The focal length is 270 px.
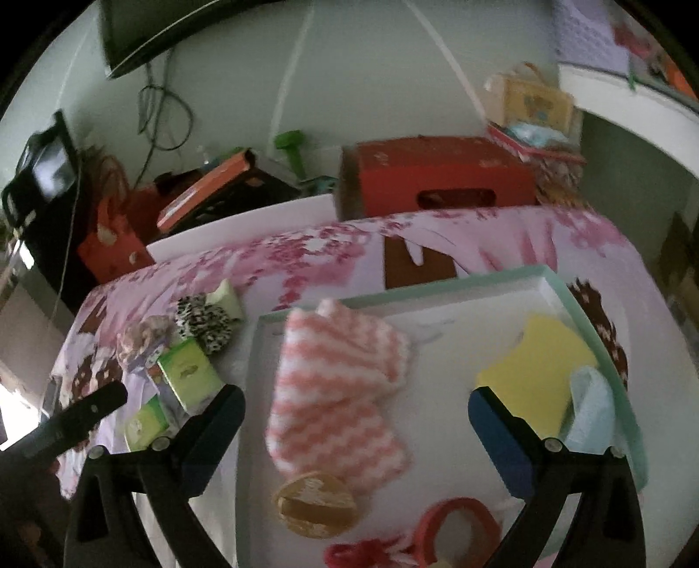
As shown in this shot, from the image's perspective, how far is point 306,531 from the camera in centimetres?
12.4

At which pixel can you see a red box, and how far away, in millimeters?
(441,177), 398 millimeters

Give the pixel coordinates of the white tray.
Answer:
(436,301)

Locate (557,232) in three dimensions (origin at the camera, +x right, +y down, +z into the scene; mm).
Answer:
(286, -107, 287)

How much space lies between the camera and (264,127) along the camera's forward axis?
53.4 centimetres

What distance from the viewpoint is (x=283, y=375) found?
154 mm

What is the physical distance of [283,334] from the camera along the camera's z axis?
25.6 cm

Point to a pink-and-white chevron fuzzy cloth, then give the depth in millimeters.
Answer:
(336,393), 151 millimeters

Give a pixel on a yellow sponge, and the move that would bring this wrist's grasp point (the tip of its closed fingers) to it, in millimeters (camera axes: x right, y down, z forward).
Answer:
(535, 372), offset (125, 8, 23)

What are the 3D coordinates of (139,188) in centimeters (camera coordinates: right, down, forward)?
(-68.7, -38.5, 58.8)

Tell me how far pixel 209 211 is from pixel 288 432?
42.5cm

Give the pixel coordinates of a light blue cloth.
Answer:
(592, 406)

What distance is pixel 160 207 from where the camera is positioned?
468 mm

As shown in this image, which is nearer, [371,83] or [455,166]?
[455,166]

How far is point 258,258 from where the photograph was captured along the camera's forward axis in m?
0.36

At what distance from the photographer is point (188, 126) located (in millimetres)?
491

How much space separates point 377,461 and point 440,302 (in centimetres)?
15.1

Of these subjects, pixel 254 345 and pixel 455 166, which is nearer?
pixel 254 345

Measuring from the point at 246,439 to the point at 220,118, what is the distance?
2.352ft

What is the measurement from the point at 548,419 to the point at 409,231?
0.28m

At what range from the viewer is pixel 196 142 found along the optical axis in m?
0.53

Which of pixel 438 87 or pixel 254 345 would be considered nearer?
pixel 254 345
